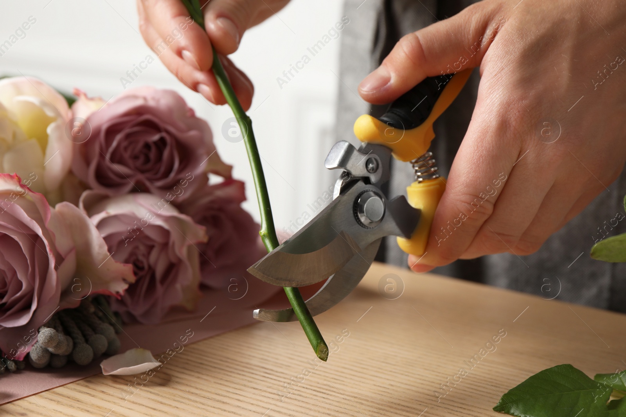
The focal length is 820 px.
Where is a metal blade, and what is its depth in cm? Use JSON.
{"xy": [334, 238], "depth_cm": 32.6}
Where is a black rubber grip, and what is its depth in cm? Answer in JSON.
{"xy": [416, 104], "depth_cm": 35.6}
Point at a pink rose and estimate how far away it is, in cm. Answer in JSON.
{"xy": [144, 144], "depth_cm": 39.1}
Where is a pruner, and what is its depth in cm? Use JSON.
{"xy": [366, 201], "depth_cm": 33.7}
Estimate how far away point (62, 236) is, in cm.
32.5
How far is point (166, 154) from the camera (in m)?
0.387
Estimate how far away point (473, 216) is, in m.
0.358
